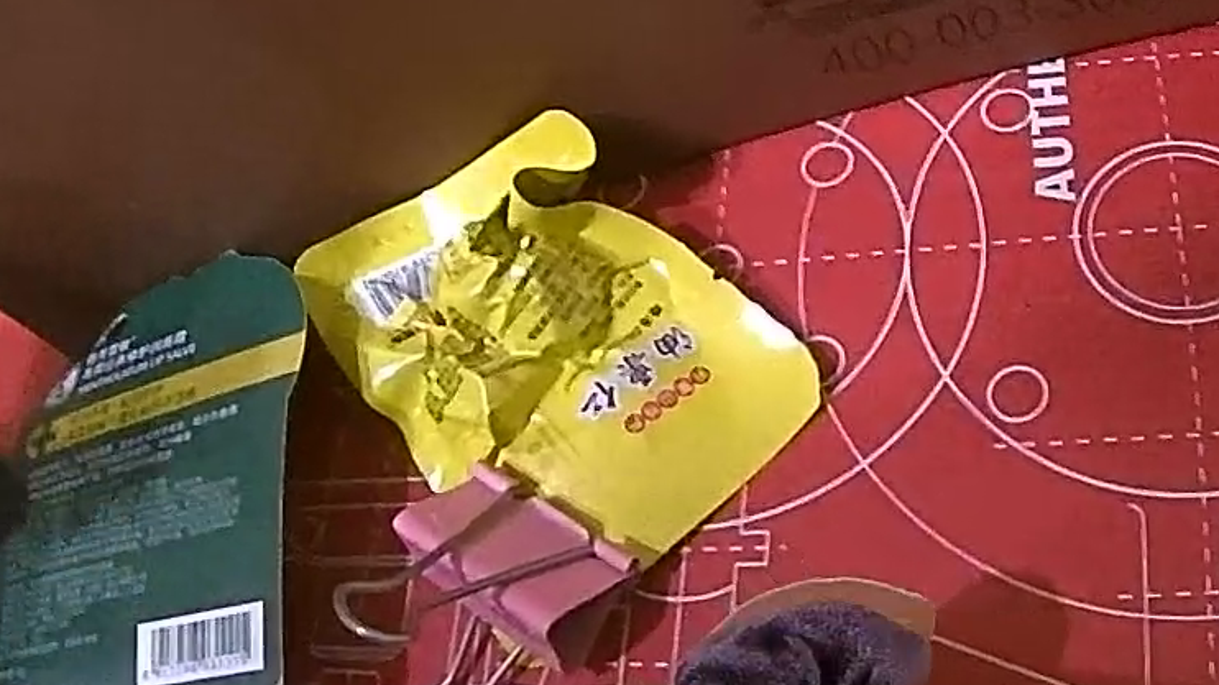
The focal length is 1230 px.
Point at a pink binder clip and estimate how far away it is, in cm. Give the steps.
Pixel: (498, 551)
Edge pixels: (396, 534), (585, 649)
Size in pixels = sqrt((585 - 396)^2 + (649 - 534)^2) = 221 px
Real size ≈ 4.1 cm
Depth = focal length * real size / size in pixels = 1230 * 4.1 / 221 = 22.8 cm
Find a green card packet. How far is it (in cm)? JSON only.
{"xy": [142, 572], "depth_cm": 23.0}
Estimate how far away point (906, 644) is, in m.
0.145
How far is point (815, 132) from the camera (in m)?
0.259
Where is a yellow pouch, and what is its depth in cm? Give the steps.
Pixel: (524, 327)
Edge pixels: (421, 471), (660, 231)
Size in pixels = sqrt((660 - 421)^2 + (471 - 231)^2) = 339 px
Real size ≈ 6.8 cm
Depth = focal length * real size / size in pixels = 1230 * 6.8 / 339 = 24.7 cm
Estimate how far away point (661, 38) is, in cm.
23.1
